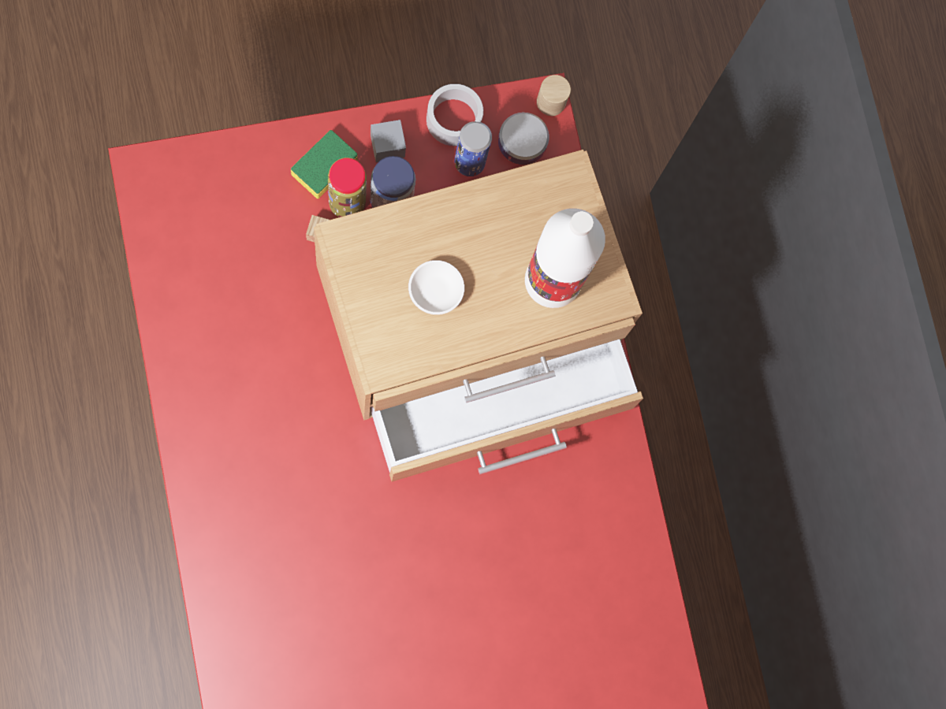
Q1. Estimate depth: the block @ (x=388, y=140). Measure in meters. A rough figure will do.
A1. 2.7

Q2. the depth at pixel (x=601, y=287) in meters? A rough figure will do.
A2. 2.5

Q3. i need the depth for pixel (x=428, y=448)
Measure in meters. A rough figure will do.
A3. 2.6

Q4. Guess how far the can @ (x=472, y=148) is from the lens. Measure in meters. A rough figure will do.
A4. 2.6

